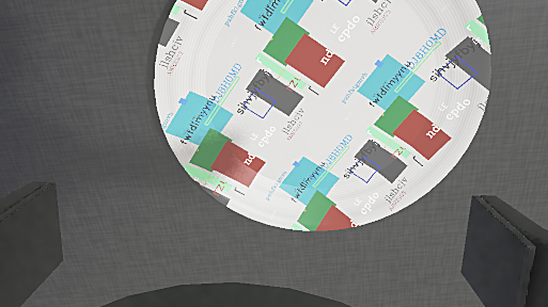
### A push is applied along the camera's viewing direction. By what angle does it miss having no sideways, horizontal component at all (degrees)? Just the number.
30

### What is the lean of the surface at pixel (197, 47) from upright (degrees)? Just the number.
67

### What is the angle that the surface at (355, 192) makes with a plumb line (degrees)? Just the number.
67

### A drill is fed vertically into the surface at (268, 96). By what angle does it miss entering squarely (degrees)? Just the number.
0

